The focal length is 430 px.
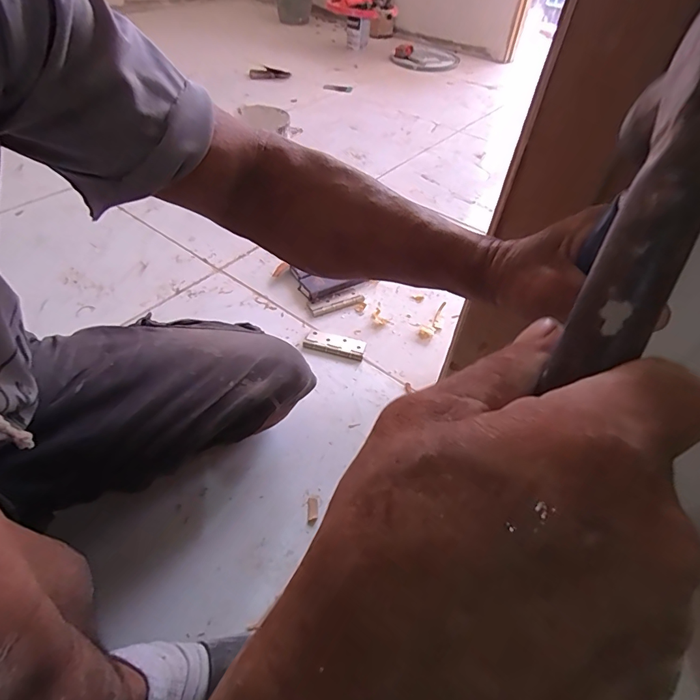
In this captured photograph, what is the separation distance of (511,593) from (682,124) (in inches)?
4.70

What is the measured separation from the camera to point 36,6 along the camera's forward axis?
19.4 centimetres

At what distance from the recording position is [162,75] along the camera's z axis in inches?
9.95

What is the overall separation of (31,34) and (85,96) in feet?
0.105

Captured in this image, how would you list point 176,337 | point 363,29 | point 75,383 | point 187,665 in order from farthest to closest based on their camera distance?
point 363,29 → point 176,337 → point 75,383 → point 187,665

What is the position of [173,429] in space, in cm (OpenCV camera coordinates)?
(-18.7, 8.5, 45.1)

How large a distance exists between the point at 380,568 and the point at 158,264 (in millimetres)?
895

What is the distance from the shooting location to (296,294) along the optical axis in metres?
0.821

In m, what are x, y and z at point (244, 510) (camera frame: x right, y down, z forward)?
(-0.134, 0.202, 0.537)

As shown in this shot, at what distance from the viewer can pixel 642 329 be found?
0.109 metres

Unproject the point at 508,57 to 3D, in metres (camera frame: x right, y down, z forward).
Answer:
(0.817, -1.509, 2.192)

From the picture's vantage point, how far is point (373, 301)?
2.670 feet

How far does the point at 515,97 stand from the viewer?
5.533ft

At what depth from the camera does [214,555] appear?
1.644 feet

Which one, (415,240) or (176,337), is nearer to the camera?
(415,240)

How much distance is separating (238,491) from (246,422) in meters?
0.114

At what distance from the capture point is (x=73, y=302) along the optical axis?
0.763 meters

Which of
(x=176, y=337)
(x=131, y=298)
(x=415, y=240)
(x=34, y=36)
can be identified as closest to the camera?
(x=34, y=36)

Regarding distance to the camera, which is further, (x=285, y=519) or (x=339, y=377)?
(x=339, y=377)

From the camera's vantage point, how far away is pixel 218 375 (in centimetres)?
47.7

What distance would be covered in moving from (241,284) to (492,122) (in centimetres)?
125.7

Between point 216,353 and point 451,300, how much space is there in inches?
19.01

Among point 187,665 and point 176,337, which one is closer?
point 187,665
